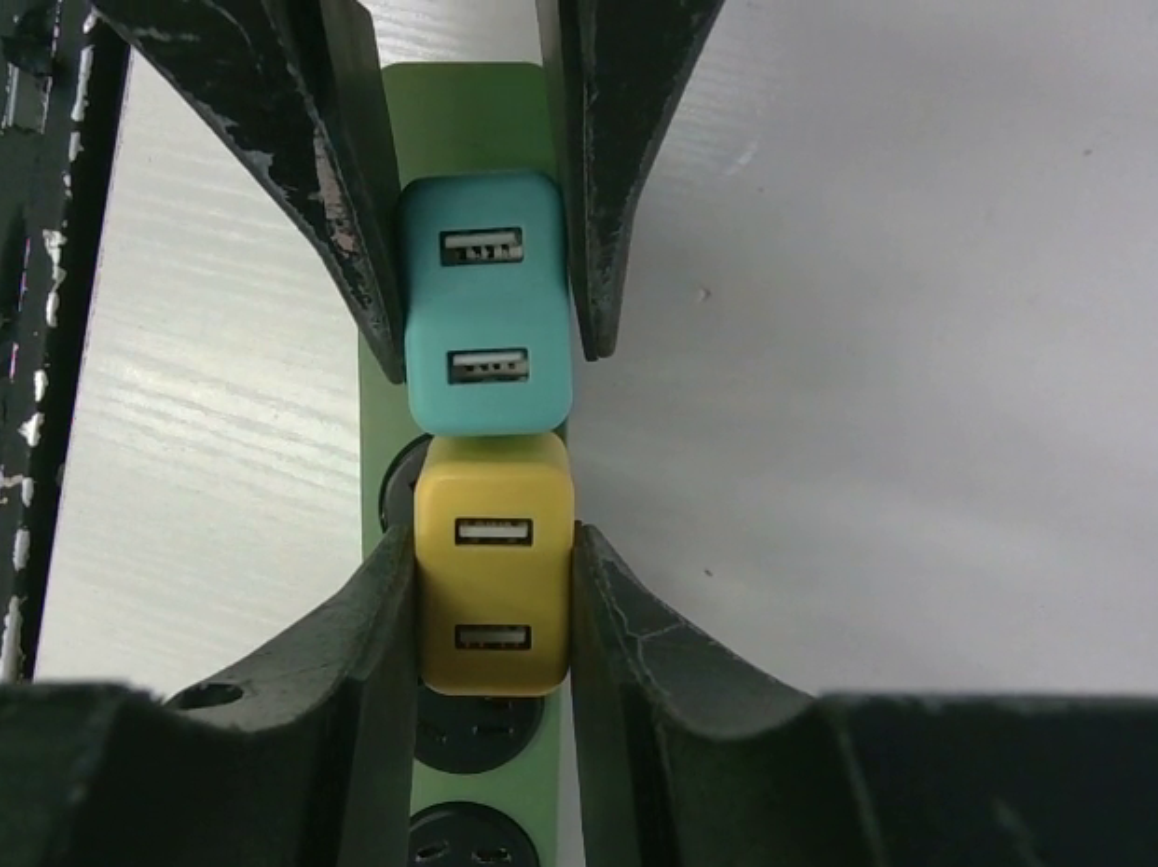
If this photo were turned upside down, which would then appear lower in it: the teal USB plug at pixel (487, 336) or the yellow USB plug at pixel (493, 493)?
Answer:
The teal USB plug.
Scanning this photo from top to bottom, which of the yellow USB plug at pixel (493, 493) or the green strip at pixel (470, 122) do you reach last?
Answer:
The yellow USB plug.
